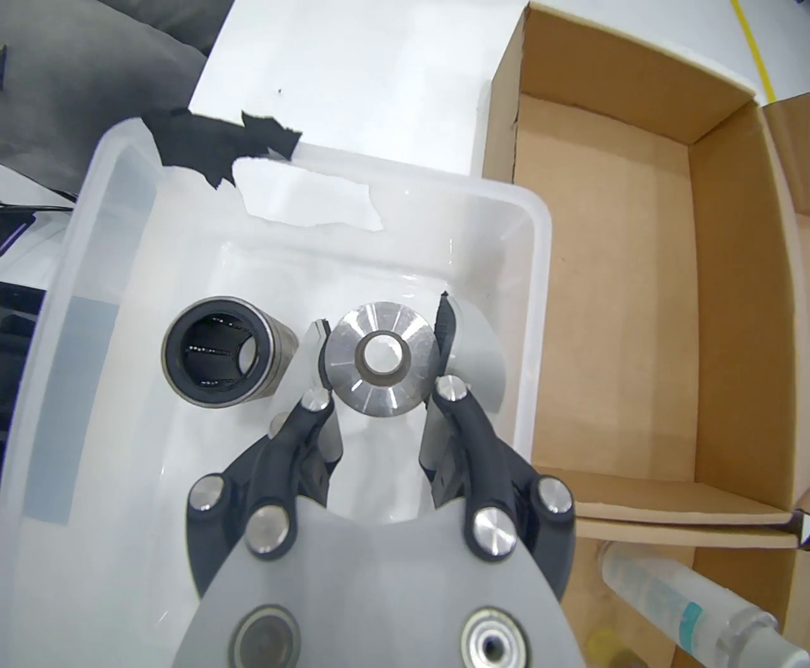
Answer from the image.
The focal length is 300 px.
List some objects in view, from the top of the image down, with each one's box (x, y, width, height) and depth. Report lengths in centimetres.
- brown cardboard box: [484, 6, 326, 660]; 22.4 cm
- clear plastic bin: [0, 120, 551, 548]; 18.5 cm

